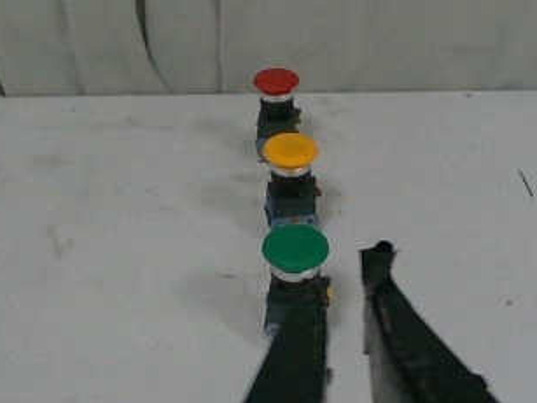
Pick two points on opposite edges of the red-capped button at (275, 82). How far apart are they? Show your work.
Real size ~ 3.6 cm
Edge pixels: (254, 82), (298, 82)
Apparent size = 298 - 254 = 44 px
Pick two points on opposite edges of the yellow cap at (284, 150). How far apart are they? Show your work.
Real size ~ 3.7 cm
Edge pixels: (265, 150), (317, 150)
Apparent size = 317 - 265 = 52 px
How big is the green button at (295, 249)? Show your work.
Real size ~ 3.7 cm
Edge pixels: (263, 249), (327, 249)
Apparent size = 327 - 263 = 64 px
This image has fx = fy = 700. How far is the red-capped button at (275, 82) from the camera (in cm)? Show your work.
Depth = focal length * real size / apparent size = 700 * 3.6 / 44 = 57.3 cm
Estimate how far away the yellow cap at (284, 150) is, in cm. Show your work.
Depth = focal length * real size / apparent size = 700 * 3.7 / 52 = 49.8 cm
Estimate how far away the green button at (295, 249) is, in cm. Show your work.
Depth = focal length * real size / apparent size = 700 * 3.7 / 64 = 40.5 cm
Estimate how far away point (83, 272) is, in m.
0.497
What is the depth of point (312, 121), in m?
0.665
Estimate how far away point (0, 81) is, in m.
0.712
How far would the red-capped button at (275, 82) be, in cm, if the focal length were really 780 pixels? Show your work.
Depth = focal length * real size / apparent size = 780 * 3.6 / 44 = 63.8 cm
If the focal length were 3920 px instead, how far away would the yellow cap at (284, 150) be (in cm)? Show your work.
Depth = focal length * real size / apparent size = 3920 * 3.7 / 52 = 278.9 cm
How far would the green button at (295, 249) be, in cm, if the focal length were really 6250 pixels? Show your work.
Depth = focal length * real size / apparent size = 6250 * 3.7 / 64 = 361.3 cm
